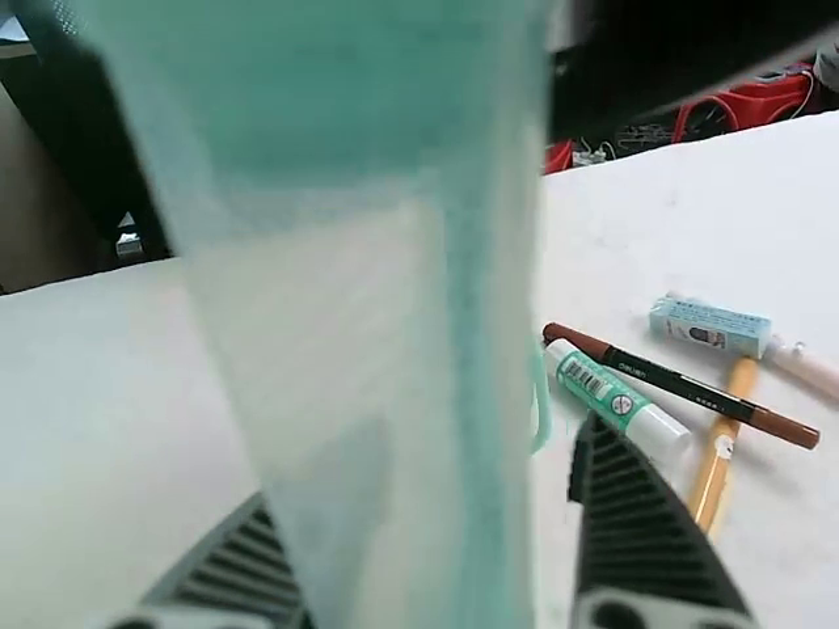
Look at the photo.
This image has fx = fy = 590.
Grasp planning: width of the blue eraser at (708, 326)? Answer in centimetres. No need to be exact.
2 centimetres
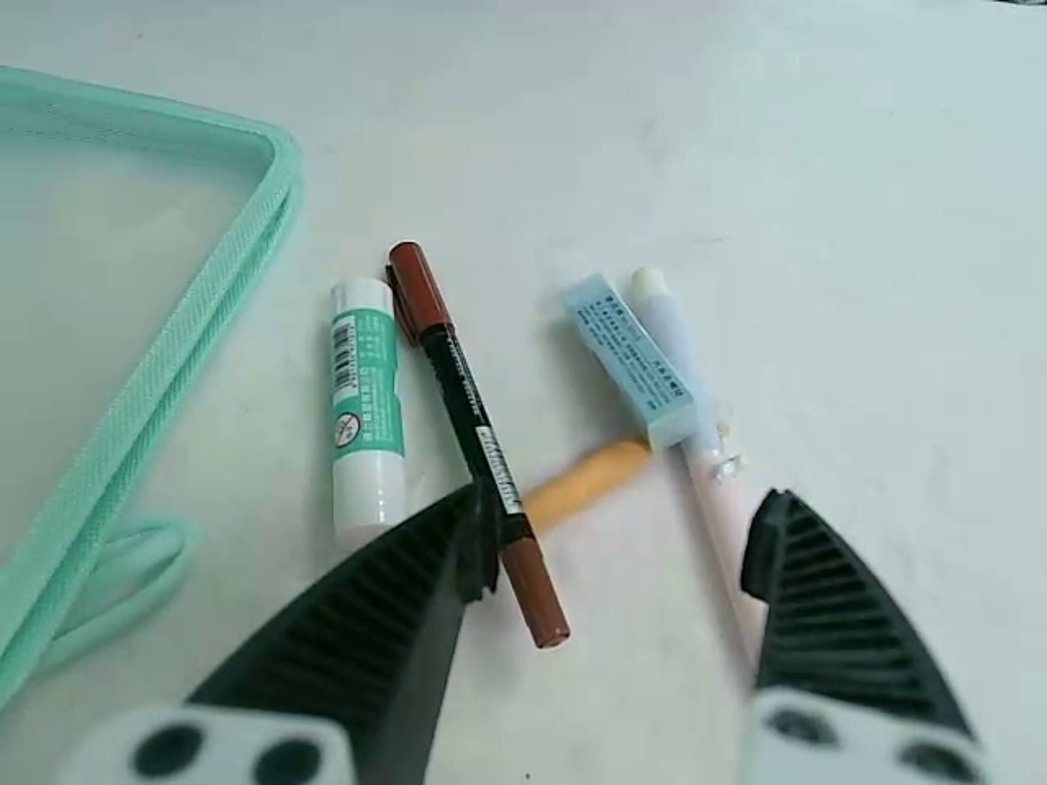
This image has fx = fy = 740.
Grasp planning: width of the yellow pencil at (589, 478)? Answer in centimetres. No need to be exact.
1 centimetre
